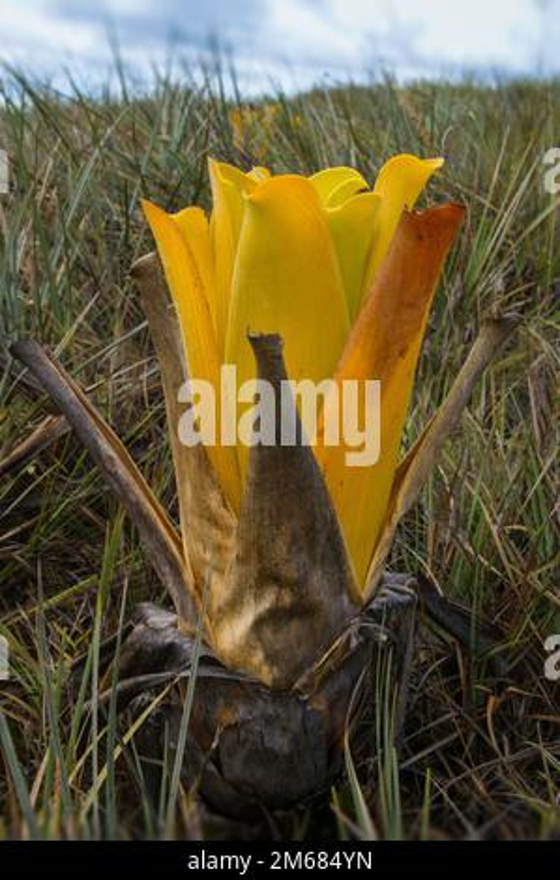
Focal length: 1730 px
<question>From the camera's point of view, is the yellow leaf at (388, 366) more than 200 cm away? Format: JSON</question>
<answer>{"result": false}</answer>
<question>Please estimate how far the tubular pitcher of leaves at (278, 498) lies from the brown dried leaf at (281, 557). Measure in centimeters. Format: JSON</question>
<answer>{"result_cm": 3.3}</answer>
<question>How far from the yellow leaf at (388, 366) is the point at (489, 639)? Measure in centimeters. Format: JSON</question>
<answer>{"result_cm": 26.5}</answer>
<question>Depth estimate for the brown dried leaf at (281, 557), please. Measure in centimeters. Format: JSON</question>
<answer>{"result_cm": 87.5}</answer>
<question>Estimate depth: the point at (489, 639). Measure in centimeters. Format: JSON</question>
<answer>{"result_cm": 108.7}</answer>
